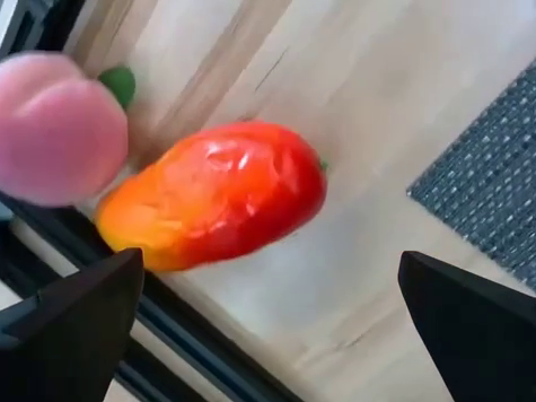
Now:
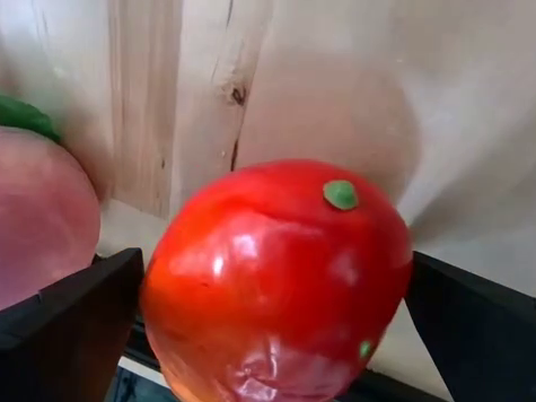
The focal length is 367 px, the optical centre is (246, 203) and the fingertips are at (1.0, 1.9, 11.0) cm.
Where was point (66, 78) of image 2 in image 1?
[152, 85]
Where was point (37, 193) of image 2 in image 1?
[102, 128]
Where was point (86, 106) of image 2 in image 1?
[153, 103]
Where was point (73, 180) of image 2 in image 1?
[122, 132]
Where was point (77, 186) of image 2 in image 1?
[121, 137]
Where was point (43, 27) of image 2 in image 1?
[161, 56]
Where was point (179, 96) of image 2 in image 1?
[212, 115]
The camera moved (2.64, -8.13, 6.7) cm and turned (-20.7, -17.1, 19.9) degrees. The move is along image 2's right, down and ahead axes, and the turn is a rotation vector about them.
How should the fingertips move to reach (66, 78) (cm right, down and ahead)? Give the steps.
Same point in image 1: (152, 85)
Lens distortion: small
Corrected for the turn = (152, 85) rotated by (20.7, 17.1, -19.9) degrees = (192, -46)
Shift in x = 192 - 66 = 126 px
Pixels from centre = 192 - 246 = -54 px
Depth = (focal length × move right - pixels from centre × move ahead) / shift = (367 × 2.64 - (-54) × 6.7) / 126 = (968.88 - (-361.8)) / 126 = 1330.68 / 126 = 10.6 cm
Right of the camera = (x - centre x) × depth / focal length = (66 - 246) × 10.6 / 367 = -5.2 cm
Down from the camera = (y - centre y) × depth / focal length = (78 - 203) × 10.6 / 367 = -3.6 cm
From the fingertips = (right, down, depth) - fingertips = (-5.2, -3.6, 10.6) - (1.0, 1.9, 11.0) = (-6.2, -5.5, -0.4) cm
Would closing now pinch that exact spot? no
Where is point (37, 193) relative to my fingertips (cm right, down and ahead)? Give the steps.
Same point in image 1: (102, 128)
Lens distortion: small
Corrected for the turn = (102, 128) rotated by (20.7, 17.1, -19.9) degrees = (167, 28)
Shift in y = 28 - 193 = -165 px
Pixels from centre = 28 - 203 = -175 px
Depth = (focal length × move down - pixels from centre × move ahead) / shift = (367 × (-8.13) - (-175) × 6.7) / (-165) = (-2983.71 - (-1172.5)) / (-165) = -1811.21 / (-165) = 11.0 cm
Right of the camera = (x - centre x) × depth / focal length = (37 - 246) × 11.0 / 367 = -6.3 cm
Down from the camera = (y - centre y) × depth / focal length = (193 - 203) × 11.0 / 367 = -0.3 cm
From the fingertips = (right, down, depth) - fingertips = (-6.3, -0.3, 11.0) - (1.0, 1.9, 11.0) = (-7.3, -2.2, 0.0) cm
Would closing now pinch that exact spot? no
